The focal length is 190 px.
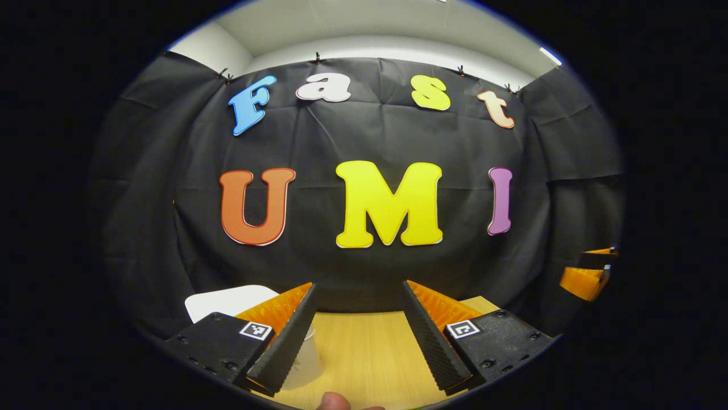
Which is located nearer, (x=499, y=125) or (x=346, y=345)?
(x=346, y=345)

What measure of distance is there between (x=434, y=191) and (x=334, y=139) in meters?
0.383

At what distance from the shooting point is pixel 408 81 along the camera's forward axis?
1.933 feet

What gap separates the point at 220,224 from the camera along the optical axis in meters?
0.512

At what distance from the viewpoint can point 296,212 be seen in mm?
537

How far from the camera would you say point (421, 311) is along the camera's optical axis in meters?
0.091

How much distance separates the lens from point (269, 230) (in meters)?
0.525

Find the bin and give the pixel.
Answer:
(227, 300)

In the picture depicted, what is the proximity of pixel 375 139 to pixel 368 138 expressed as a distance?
2.3 centimetres

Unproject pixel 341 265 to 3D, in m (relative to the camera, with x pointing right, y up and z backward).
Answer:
(-0.065, -0.194, -0.532)

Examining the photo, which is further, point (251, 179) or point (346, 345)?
point (251, 179)

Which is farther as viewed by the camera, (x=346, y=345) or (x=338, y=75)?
(x=338, y=75)

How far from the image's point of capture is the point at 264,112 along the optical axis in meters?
0.550

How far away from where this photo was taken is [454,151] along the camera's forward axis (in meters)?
0.570

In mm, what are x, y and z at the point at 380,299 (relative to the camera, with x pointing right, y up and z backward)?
(62, -349, -551)

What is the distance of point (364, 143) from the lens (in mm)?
559

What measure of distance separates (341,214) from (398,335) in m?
0.483

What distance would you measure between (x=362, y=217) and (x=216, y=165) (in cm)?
61.1
